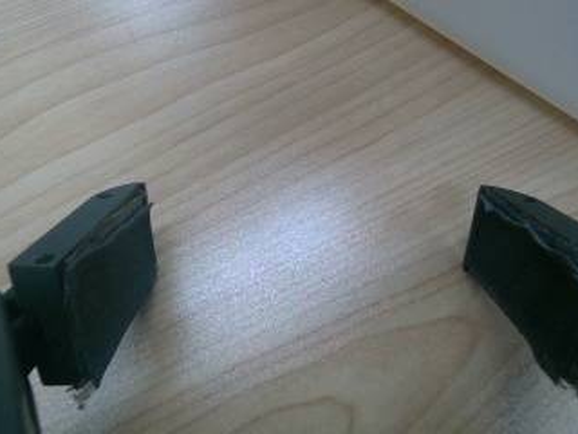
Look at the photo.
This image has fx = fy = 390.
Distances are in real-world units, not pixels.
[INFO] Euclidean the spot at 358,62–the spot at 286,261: 0.085 metres.
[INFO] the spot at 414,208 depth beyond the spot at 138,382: 0.024 metres.
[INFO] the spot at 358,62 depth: 0.152 metres.
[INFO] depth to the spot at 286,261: 0.118 metres.
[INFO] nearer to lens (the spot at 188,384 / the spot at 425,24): The spot at 188,384.
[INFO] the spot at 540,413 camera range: 0.103 metres.
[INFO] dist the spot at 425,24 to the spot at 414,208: 0.087 metres.
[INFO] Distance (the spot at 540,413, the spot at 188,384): 0.093 metres.
